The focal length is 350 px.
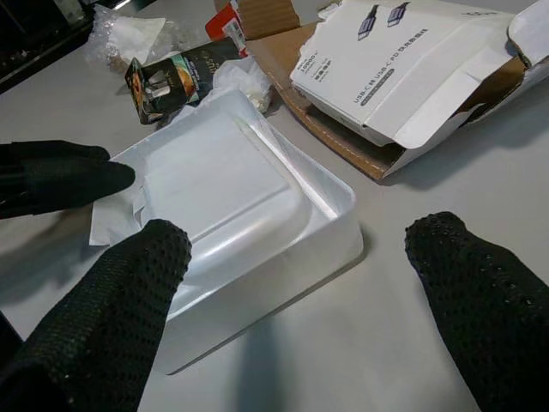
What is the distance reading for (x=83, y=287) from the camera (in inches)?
2.57

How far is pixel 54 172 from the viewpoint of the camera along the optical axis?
191mm

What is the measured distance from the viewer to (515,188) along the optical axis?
139mm

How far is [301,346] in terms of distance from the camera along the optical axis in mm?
131

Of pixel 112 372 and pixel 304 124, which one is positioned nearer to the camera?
pixel 112 372

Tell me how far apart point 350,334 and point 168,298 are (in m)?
0.072

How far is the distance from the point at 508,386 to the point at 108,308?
73 millimetres

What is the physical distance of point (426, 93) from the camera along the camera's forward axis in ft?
0.464

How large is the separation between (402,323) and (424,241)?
0.147 feet

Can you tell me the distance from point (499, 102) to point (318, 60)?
0.095 meters

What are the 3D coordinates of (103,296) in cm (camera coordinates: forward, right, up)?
(6.1, -3.0, -1.7)

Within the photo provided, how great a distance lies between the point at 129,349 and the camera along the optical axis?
0.065 m

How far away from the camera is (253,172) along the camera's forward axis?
15.9 cm

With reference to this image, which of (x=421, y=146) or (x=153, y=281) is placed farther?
(x=421, y=146)

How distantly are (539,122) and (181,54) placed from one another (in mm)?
241

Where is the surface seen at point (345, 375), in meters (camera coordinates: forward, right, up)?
(0.118, 0.025, -0.059)

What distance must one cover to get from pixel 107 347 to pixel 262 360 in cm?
8.6

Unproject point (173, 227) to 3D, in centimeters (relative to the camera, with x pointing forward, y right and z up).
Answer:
(9.5, -2.7, -0.7)

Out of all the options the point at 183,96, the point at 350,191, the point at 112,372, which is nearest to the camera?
the point at 112,372

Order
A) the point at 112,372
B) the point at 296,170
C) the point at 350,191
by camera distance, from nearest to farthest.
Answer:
the point at 112,372 → the point at 350,191 → the point at 296,170

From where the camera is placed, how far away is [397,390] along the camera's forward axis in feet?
0.359

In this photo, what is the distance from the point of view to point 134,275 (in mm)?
69

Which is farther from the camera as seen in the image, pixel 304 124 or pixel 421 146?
pixel 304 124
